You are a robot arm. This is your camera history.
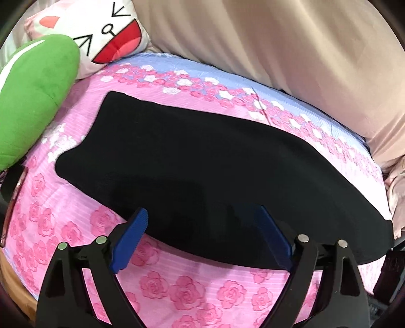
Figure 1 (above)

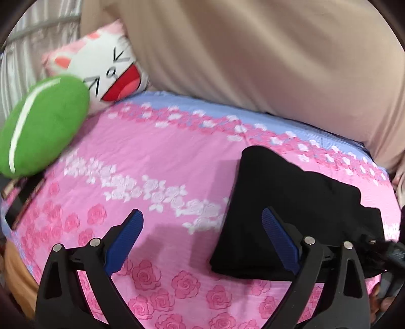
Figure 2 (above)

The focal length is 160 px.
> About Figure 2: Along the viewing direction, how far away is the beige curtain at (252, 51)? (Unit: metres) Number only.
0.316
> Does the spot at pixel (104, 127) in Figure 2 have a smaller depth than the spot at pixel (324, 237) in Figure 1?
No
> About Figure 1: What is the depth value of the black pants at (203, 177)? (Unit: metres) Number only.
0.192
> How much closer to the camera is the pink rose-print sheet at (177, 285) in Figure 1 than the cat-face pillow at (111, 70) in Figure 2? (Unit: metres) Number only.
0.288
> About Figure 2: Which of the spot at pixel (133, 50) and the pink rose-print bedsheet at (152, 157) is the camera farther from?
spot at pixel (133, 50)
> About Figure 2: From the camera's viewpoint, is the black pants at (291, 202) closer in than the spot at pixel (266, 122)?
Yes
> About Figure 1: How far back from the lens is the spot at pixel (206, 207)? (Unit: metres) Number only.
0.172
